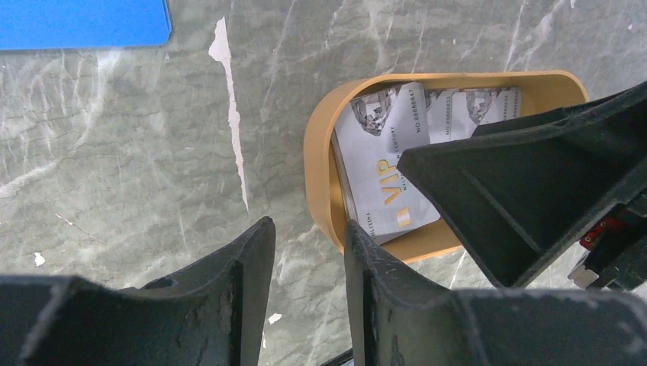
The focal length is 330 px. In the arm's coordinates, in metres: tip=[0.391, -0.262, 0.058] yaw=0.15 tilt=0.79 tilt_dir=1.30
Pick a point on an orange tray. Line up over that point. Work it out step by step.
Orange tray: at (553, 91)
Spot straight below the gripper: (279, 200)
Gap right in the image ≈ 0.177 m
Gap up in the image ≈ 0.067 m
Image right, in the arm's axes = (cos(yaw), sin(yaw)) = (cos(0.15), sin(0.15)) = (0.989, 0.149)
Image up, in the arm's axes = (-sin(yaw), cos(yaw)) = (-0.149, 0.989)
Move = gap right × image right + gap up × image up = 0.177 × (0.989, 0.149) + 0.067 × (-0.149, 0.989) = (0.165, 0.093) m
Goal = tip + move = (0.391, -0.262) + (0.165, 0.093) = (0.556, -0.169) m
Distance to move = √(0.165² + 0.093²) = 0.189 m
Lined up to begin with (within 0.02 m)? 0.189 ≥ 0.02, so no
